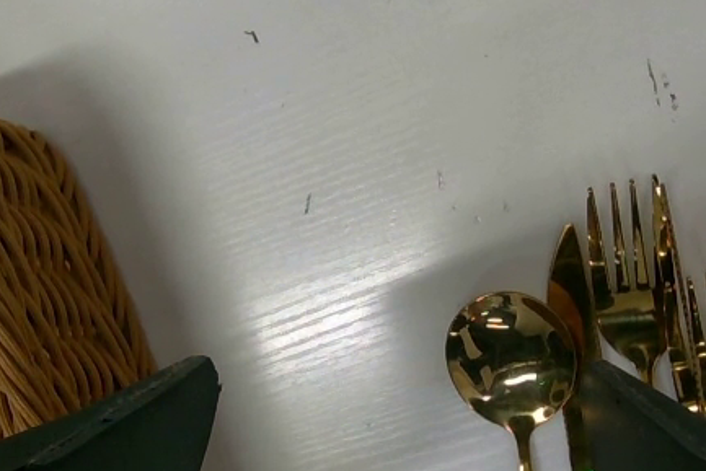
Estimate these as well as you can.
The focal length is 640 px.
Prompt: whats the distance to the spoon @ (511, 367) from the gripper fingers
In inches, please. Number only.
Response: 2.2

